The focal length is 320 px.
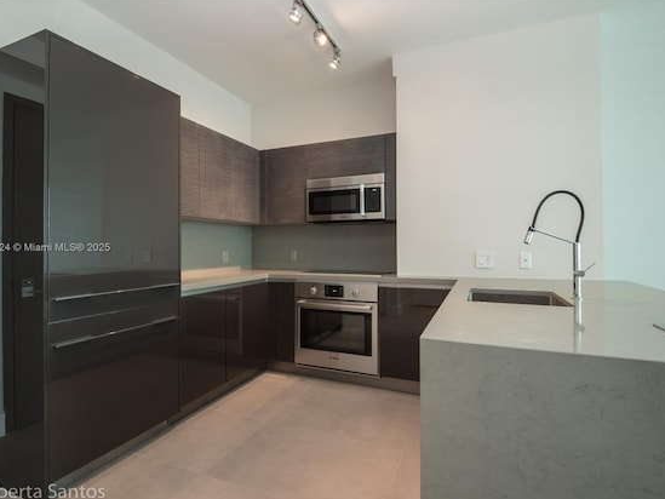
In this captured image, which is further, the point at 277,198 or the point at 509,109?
the point at 277,198

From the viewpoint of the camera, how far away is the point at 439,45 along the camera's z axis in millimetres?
2429

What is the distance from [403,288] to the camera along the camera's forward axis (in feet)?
7.90

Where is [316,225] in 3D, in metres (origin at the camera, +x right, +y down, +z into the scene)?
(-0.16, -0.24, 3.32)

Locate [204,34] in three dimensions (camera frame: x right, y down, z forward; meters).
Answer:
(-0.92, -1.54, 2.34)

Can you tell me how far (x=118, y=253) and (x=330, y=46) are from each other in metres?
2.06

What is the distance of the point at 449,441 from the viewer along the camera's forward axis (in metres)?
0.78

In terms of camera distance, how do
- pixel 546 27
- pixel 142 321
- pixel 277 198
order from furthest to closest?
pixel 277 198
pixel 546 27
pixel 142 321

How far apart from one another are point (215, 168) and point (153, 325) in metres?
1.36

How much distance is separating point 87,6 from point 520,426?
122 inches

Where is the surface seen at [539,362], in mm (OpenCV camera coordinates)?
(464, 253, 709)

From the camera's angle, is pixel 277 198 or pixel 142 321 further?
pixel 277 198

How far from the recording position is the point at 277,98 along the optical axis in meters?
3.45

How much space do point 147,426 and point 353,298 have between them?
152cm

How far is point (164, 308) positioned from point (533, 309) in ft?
6.18

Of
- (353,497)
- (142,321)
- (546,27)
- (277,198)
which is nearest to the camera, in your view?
(353,497)

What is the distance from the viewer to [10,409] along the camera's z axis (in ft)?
5.17

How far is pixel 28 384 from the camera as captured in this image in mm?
1484

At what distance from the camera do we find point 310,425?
80.5 inches

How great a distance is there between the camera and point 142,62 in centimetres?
244

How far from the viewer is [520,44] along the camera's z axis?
7.29ft

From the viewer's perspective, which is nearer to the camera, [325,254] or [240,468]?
[240,468]

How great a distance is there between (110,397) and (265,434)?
855 millimetres
